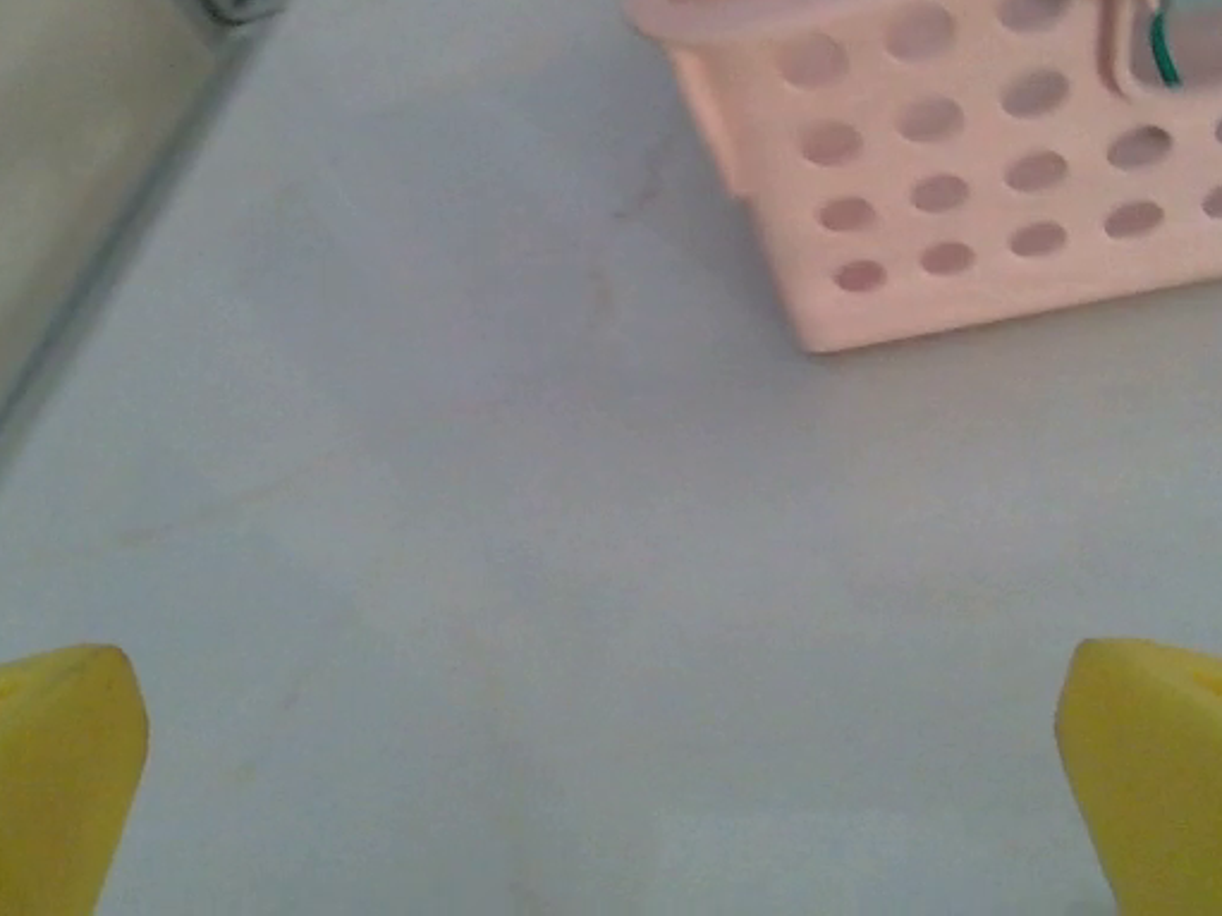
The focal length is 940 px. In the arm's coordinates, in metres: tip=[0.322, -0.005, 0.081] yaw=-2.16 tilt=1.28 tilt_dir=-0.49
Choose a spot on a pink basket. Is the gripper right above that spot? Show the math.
Pink basket: pixel (964, 175)
Spot straight below the gripper: (740, 877)
Gap right in the image ≈ 0.057 m
Gap up in the image ≈ 0.080 m
Image right, in the arm's axes = (cos(yaw), sin(yaw)) = (cos(-2.16), sin(-2.16)) = (-0.556, -0.831)
Image up, in the arm's axes = (-sin(yaw), cos(yaw)) = (0.831, -0.556)
Move = gap right × image right + gap up × image up = 0.057 × (-0.556, -0.831) + 0.080 × (0.831, -0.556) = (0.035, -0.092) m
Target = tip + move = (0.322, -0.005) + (0.035, -0.092) = (0.357, -0.097) m
Length of the move = √(0.035² + (-0.092)²) = 0.098 m
Lined up (within 0.02 m)? 0.098 ≥ 0.02, so no
